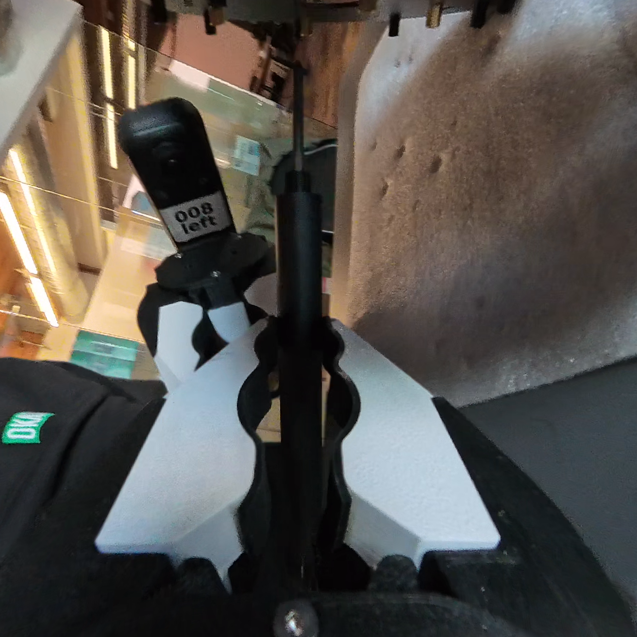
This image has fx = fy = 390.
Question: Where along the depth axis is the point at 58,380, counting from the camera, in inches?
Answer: The depth is 13.5 in.

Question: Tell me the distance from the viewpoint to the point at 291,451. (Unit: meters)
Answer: It's 0.156 m away.

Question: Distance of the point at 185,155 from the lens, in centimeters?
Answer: Estimated at 22.1 cm.

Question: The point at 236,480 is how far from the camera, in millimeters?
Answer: Roughly 71 mm.

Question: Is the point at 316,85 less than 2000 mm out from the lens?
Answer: no

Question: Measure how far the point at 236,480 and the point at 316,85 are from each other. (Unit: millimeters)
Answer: Somewhere around 5535 mm.

